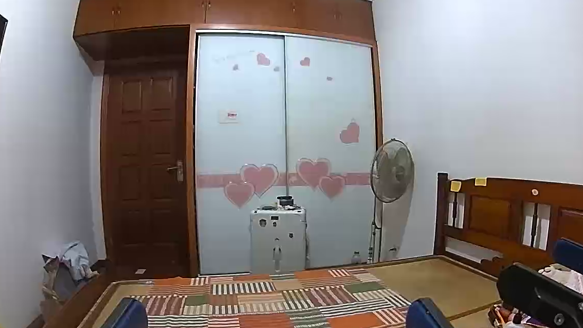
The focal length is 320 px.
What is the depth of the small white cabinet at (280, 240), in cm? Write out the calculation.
True span: about 35.9 cm
Edges: (251, 240), (306, 240)
Span in the image = 306 - 251 = 55 px
Depth = focal length * true span / span in the image = 320 * 35.9 / 55 = 208.9 cm
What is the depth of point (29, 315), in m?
1.350
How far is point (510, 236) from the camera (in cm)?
124.6
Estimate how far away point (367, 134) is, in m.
2.501
